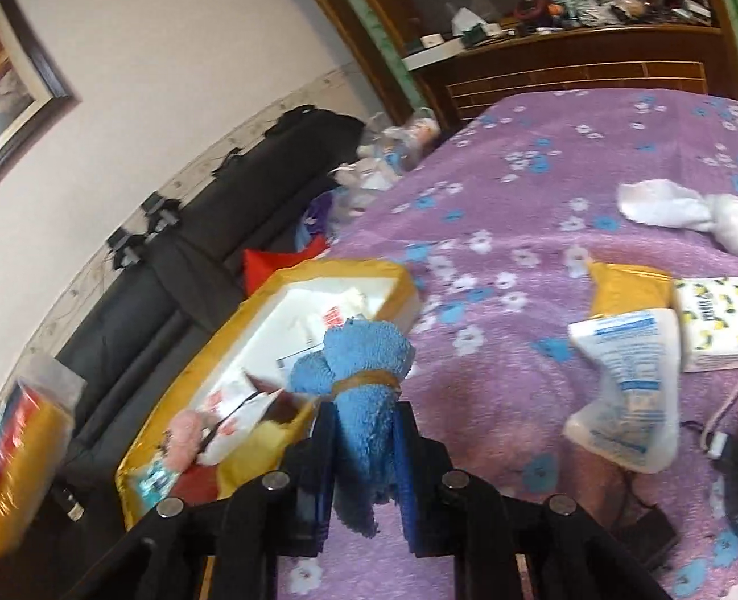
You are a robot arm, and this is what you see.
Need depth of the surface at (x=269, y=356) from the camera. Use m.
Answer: Approx. 0.338 meters
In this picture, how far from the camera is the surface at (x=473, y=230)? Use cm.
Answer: Approx. 33.2 centimeters
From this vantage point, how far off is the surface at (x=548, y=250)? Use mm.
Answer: Approx. 233 millimeters
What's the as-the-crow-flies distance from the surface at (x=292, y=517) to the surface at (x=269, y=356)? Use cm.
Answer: Approx. 28.2 centimeters
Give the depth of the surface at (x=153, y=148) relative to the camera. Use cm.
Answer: Approx. 109.9 centimeters
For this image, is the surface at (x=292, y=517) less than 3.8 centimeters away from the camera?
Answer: No
